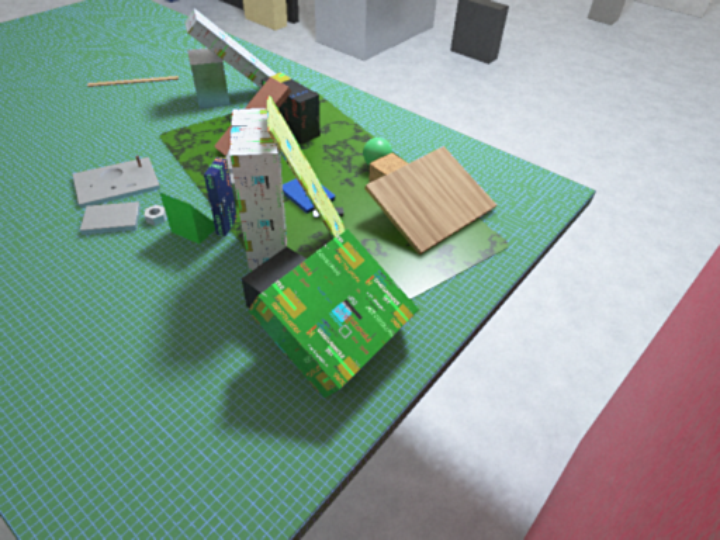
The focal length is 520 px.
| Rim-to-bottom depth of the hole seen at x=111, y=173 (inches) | 0.2 |
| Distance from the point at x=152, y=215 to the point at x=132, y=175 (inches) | 4.6 |
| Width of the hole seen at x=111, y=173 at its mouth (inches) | 1.3 |
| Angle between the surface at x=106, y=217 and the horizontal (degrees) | 0 |
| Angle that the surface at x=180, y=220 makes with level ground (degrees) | 90 |
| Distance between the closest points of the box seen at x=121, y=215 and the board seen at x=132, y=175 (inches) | 0.5 |
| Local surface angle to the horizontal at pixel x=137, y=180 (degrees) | 1 |
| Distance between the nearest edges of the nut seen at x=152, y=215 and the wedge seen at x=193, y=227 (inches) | 0.8 |
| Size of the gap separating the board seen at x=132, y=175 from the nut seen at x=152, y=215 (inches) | 2.1 |
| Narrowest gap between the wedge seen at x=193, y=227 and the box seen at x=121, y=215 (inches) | 1.9 |
